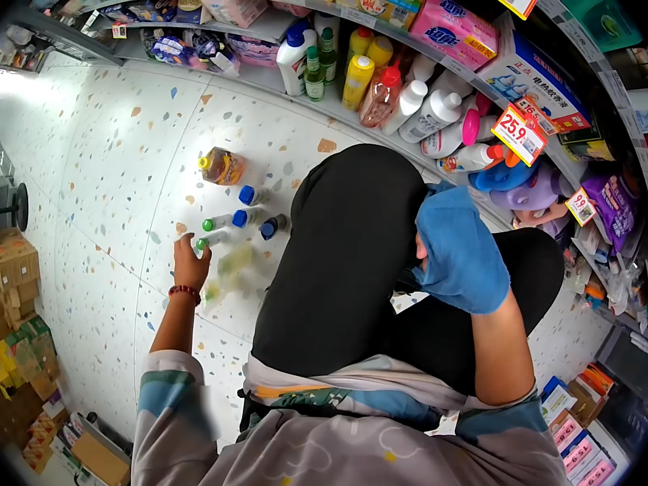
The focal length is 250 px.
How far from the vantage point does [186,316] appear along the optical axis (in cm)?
38.7

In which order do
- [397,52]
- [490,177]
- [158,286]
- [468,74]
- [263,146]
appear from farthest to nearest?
[158,286] > [263,146] > [490,177] > [397,52] > [468,74]

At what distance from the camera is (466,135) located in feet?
1.346

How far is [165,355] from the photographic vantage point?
0.980ft

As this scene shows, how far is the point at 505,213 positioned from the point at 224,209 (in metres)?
0.910

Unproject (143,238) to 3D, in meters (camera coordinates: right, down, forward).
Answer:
(-0.671, -0.015, 0.754)

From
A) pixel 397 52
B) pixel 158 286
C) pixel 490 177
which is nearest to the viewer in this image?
pixel 397 52

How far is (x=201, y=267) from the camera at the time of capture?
0.488m

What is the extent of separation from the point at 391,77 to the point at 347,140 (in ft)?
1.079

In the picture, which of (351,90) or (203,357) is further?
(203,357)

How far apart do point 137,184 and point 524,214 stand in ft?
4.341

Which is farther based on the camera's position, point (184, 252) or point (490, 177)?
point (490, 177)

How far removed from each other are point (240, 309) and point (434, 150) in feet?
2.547

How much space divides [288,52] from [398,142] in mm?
390

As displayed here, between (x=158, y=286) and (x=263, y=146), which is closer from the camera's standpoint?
(x=263, y=146)

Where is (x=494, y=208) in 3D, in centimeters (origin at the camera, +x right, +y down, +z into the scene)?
(54.0, -10.9, 65.3)

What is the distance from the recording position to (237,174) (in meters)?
0.680

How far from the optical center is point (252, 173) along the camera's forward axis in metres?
0.726

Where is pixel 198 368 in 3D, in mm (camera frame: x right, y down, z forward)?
(-203, 204, 332)

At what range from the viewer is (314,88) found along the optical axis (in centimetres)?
52.3

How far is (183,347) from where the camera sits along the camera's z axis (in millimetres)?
342

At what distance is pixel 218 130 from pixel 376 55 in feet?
1.780

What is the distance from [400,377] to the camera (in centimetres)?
30.9
